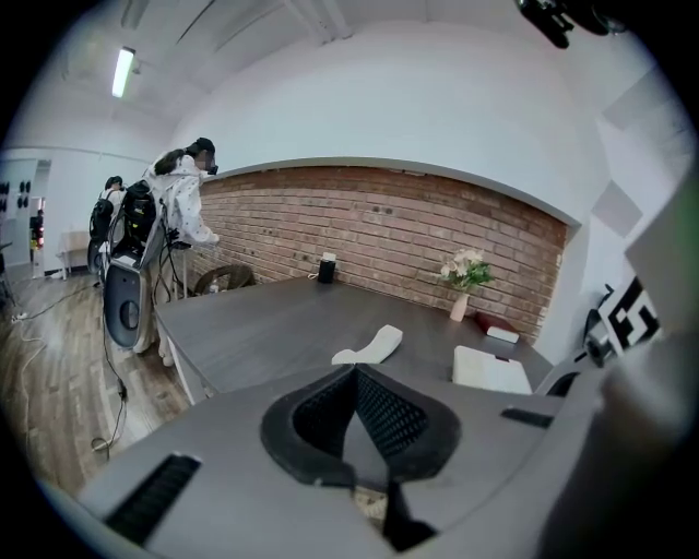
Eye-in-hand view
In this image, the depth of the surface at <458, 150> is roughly 55.7 cm.
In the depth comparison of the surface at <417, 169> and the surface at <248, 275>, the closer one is the surface at <417, 169>.
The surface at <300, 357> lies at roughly 28.4 cm from the camera.
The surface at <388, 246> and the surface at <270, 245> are 83.1 cm apart.
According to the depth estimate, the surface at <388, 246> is 85.9 cm from the camera.
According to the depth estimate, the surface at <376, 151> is 67.6 cm from the camera.
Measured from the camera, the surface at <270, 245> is 110.9 cm away.
